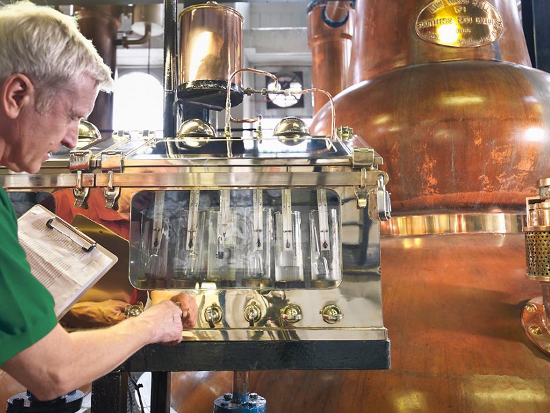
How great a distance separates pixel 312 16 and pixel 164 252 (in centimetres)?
437

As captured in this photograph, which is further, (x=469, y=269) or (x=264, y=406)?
(x=469, y=269)

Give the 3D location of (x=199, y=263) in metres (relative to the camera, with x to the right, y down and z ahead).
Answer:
(-0.15, 0.11, 1.06)

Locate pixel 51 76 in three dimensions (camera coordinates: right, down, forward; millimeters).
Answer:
(-349, -203, 818)

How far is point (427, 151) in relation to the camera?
6.18 ft

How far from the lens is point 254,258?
1.05 metres

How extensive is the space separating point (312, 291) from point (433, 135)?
1100 millimetres

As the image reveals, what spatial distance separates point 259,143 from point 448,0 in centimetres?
131

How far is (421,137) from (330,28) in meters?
3.32

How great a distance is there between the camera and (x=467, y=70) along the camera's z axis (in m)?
1.93

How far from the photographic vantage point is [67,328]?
3.50ft

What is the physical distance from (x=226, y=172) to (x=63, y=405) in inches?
21.2

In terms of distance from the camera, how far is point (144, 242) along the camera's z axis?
1067 mm

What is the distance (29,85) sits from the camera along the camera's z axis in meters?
0.81

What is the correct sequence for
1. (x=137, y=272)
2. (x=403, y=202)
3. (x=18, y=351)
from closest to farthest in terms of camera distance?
(x=18, y=351)
(x=137, y=272)
(x=403, y=202)

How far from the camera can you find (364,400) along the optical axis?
138 centimetres

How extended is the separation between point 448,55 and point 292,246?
4.50 feet

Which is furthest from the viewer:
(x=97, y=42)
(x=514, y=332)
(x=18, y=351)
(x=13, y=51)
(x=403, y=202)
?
(x=97, y=42)

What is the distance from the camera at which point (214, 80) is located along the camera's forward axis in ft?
5.22

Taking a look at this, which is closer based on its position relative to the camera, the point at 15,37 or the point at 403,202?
the point at 15,37

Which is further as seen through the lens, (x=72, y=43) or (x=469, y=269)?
(x=469, y=269)

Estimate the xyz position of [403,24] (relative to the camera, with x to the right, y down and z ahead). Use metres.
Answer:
(0.52, -0.74, 2.16)

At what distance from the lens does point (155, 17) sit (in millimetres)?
6551
